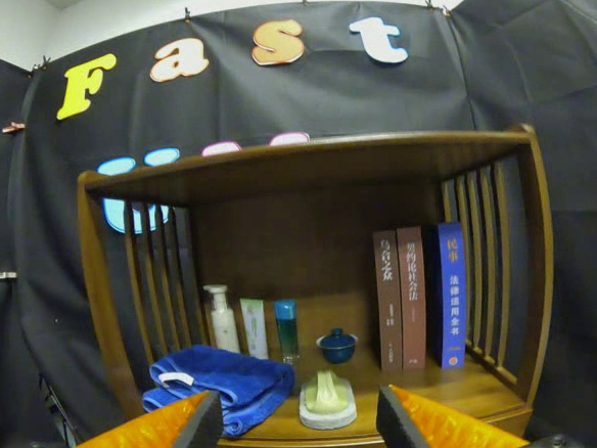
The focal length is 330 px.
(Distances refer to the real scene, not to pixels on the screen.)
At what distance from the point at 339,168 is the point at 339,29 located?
115.1 centimetres

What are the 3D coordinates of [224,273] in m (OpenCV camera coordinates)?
(-0.160, 0.121, 0.702)

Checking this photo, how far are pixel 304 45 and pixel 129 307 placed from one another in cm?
127.9

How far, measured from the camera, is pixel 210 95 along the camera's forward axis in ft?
3.708

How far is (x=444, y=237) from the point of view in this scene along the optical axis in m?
0.476

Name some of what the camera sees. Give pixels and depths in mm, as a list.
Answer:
- teal bottle [287, 330]: 582 mm
- white pump bottle [222, 317]: 585 mm
- wooden cabinet [474, 387]: 379 mm
- folded blue towel [224, 381]: 393 mm
- small blue lidded cup [338, 347]: 532 mm
- dish [329, 399]: 357 mm

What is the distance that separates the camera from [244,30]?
3.888 feet

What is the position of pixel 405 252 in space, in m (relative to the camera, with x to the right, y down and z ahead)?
(0.164, 0.047, 0.495)

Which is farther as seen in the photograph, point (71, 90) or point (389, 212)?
point (71, 90)

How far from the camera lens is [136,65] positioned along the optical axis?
44.94 inches

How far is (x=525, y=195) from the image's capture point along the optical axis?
33.4 cm

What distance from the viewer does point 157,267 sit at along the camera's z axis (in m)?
0.544

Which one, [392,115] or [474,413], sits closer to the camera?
[474,413]

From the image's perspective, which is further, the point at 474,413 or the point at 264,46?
the point at 264,46

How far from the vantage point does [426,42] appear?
1165 millimetres

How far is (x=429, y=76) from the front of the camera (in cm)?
113.7

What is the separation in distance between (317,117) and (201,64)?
53.8cm

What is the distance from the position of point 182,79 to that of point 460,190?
1108mm
